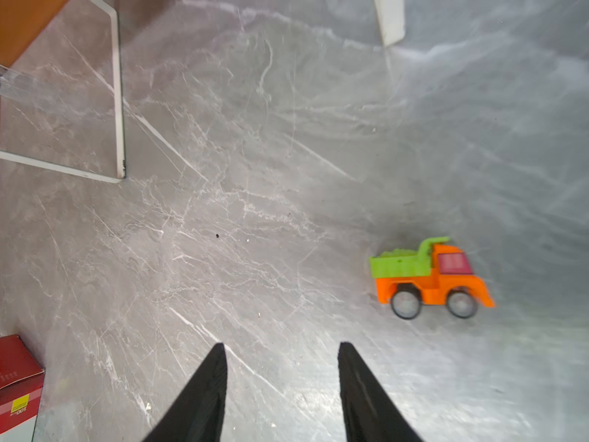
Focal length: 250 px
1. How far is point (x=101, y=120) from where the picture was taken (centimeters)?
29.0 cm
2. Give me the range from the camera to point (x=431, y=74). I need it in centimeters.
14.6 cm
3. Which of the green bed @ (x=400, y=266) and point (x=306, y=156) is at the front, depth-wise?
The green bed @ (x=400, y=266)
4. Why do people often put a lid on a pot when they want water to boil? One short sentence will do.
A lid traps heat and steam, so the water boils sooner.
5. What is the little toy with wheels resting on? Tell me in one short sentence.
The toy is on a grey, marble-patterned surface.
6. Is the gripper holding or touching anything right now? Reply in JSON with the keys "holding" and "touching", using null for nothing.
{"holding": null, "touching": null}
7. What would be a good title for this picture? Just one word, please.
Truck
